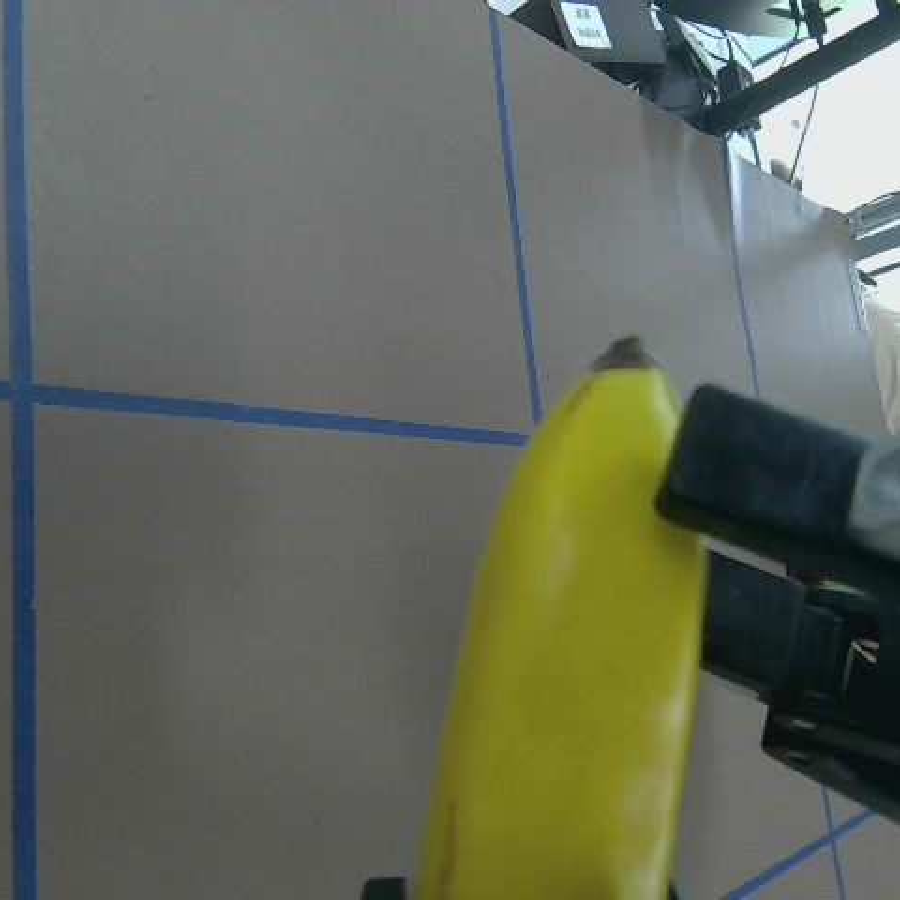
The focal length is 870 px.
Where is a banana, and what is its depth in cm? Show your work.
Location: (569, 717)
Opposite edges: (469, 610), (701, 644)
Apparent size = √((701 - 469)² + (644 - 610)²) = 234 px
Actual size ≈ 4.1 cm
Depth = focal length · actual size / apparent size = 870 · 4.1 / 234 = 15.2 cm
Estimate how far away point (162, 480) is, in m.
0.469
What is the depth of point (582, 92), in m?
0.855
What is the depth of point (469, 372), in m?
0.658
